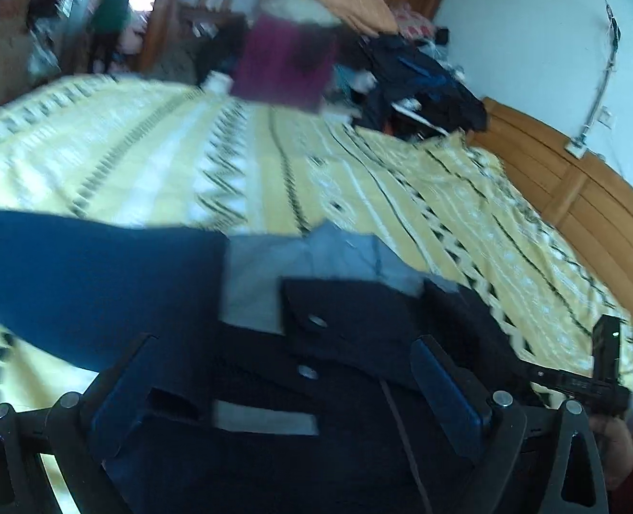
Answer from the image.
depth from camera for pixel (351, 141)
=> 107.5 cm
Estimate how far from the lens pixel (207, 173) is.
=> 46.6 cm
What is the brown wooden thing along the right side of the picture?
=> It looks like the wooden headboard of a bed.
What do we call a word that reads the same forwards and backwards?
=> It is called a palindrome.
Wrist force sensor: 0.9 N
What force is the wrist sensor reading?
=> 0.9 N
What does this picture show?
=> A gripper's two fingers reach toward dark blue and grey clothing laid out on a bed with a yellow patterned cover, with a pile of things behind it.
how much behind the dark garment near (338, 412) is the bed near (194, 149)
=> 29.7 cm
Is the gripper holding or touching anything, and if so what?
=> Nothing clearly held; it's open over dark clothing
